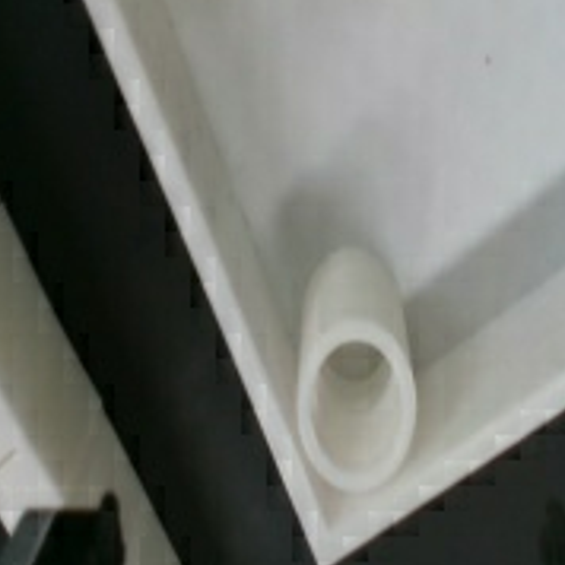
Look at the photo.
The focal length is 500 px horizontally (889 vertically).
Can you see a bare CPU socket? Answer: No.
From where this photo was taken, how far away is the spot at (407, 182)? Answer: 14.7 centimeters.
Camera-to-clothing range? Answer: I don't see the clothing anywhere in the frame.
